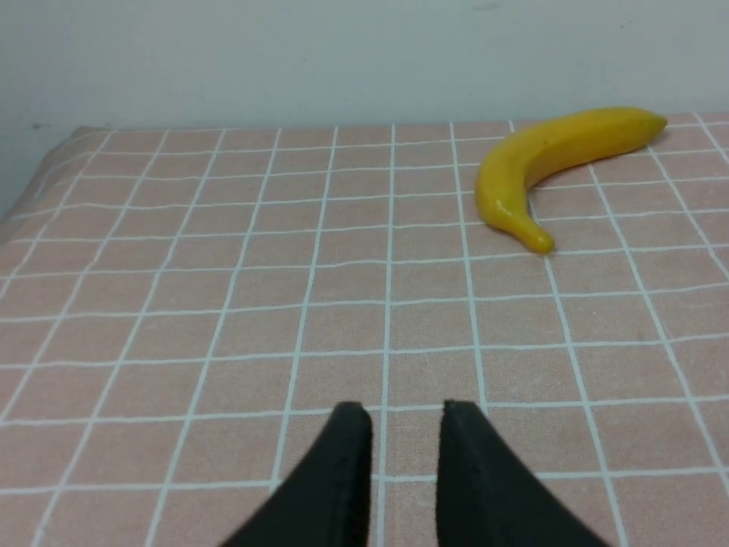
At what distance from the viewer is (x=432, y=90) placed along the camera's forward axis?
1.759 feet

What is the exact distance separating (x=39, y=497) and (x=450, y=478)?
25.7 centimetres

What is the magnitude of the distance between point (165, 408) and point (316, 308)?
0.09m

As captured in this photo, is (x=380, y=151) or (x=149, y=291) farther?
(x=380, y=151)

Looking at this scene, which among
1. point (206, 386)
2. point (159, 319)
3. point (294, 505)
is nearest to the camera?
point (294, 505)

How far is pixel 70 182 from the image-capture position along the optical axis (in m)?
0.51

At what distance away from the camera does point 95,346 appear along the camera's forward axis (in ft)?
1.21

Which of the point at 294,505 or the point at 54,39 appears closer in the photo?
the point at 294,505

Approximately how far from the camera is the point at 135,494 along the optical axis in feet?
0.97

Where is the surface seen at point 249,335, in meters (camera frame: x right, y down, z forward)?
(-0.061, 0.033, 0.366)

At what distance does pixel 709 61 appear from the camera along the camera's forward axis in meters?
0.50

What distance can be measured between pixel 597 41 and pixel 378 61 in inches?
6.37

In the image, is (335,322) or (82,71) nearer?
(335,322)

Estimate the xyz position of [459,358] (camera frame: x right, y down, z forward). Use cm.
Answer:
(4.7, 4.2, 33.8)

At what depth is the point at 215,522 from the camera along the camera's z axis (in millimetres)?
280

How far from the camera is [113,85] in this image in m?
0.56

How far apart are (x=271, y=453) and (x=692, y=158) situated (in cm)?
34.7

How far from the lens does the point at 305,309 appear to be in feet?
1.24

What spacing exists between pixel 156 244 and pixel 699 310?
1.050ft

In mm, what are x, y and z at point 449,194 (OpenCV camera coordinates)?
(57, -52, 455)

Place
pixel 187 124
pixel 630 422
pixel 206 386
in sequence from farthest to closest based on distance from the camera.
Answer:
pixel 187 124 → pixel 206 386 → pixel 630 422

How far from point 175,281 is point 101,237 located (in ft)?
0.26

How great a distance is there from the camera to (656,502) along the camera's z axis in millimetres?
268
